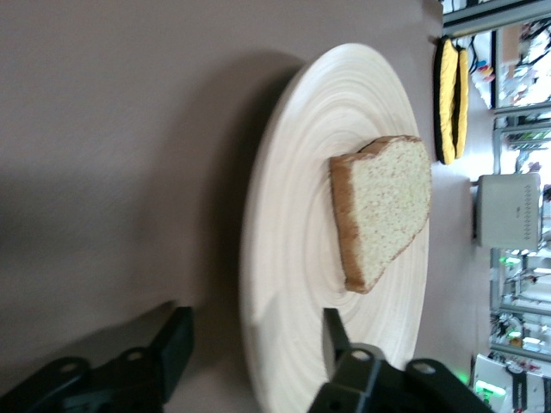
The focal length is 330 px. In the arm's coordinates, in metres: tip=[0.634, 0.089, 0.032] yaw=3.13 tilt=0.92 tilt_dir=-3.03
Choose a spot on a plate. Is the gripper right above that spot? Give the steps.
Plate: at (293, 259)
Where the gripper would land: (255, 335)
Gap right in the image ≈ 0.053 m
Gap up in the image ≈ 0.032 m
Image right, in the arm's axes = (cos(yaw), sin(yaw)) = (cos(3.13), sin(3.13)) = (-1.000, 0.012)
Image up, in the arm's axes = (-sin(yaw), cos(yaw)) = (-0.012, -1.000)
Move = gap right × image right + gap up × image up = 0.053 × (-1.000, 0.012) + 0.032 × (-0.012, -1.000) = (-0.053, -0.031) m
New position = tip + move = (0.634, 0.089) + (-0.053, -0.031) = (0.581, 0.058) m
Length of the move = √((-0.053)² + (-0.031)²) = 0.061 m
Lined up (within 0.02 m)? 0.061 ≥ 0.02, so no
